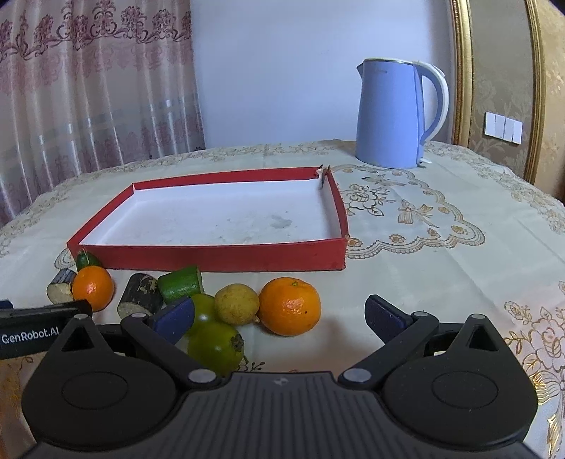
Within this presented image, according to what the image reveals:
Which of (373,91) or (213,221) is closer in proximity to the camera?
(213,221)

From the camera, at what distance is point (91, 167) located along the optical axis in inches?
33.14

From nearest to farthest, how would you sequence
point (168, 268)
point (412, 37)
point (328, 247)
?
point (328, 247)
point (168, 268)
point (412, 37)

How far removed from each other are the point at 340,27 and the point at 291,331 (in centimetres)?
115.7

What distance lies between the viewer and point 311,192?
377 mm

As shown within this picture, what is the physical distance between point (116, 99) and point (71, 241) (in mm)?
903

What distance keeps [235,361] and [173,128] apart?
4.348ft

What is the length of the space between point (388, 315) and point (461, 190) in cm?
41.2

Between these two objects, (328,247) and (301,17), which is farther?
(301,17)

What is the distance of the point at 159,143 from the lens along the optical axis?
1148 mm

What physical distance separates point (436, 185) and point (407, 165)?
0.328ft

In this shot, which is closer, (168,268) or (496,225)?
(168,268)

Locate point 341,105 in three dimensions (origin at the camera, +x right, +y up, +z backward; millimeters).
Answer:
(266, 562, -1028)

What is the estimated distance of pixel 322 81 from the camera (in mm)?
995

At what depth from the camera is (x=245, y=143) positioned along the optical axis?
1.271 meters

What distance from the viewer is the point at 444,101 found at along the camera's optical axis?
15.12 inches

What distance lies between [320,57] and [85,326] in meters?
1.193

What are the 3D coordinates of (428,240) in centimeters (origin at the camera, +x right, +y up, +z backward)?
(16.8, -0.7, -26.6)

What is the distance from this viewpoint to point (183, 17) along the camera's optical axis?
0.970 metres

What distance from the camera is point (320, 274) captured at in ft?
0.771

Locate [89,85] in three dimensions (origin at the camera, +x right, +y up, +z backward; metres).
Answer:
(-0.760, 0.594, -0.719)

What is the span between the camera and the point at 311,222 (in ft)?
1.016

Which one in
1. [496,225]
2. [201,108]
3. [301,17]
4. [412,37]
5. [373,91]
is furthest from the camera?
[201,108]
